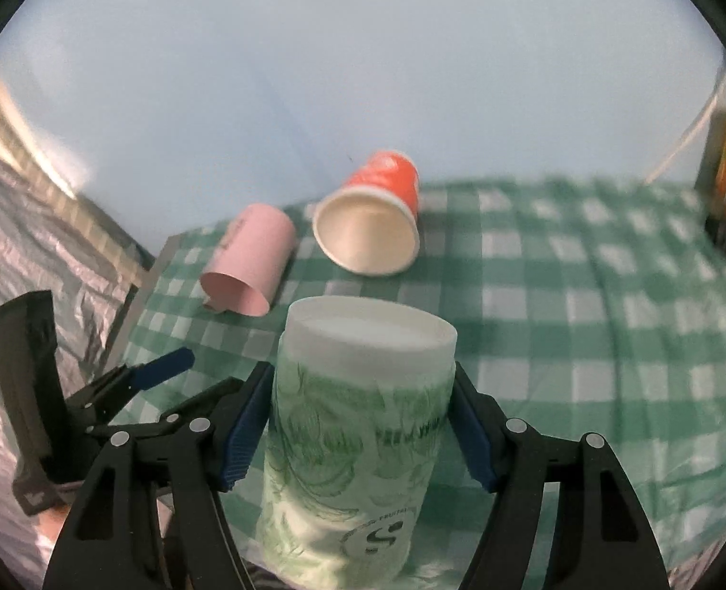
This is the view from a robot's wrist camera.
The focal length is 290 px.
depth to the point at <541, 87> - 18 centimeters.
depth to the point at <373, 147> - 29 centimeters.
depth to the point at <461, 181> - 29 centimeters.
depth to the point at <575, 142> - 21 centimeters.
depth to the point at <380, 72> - 21 centimeters.
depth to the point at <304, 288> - 28 centimeters.
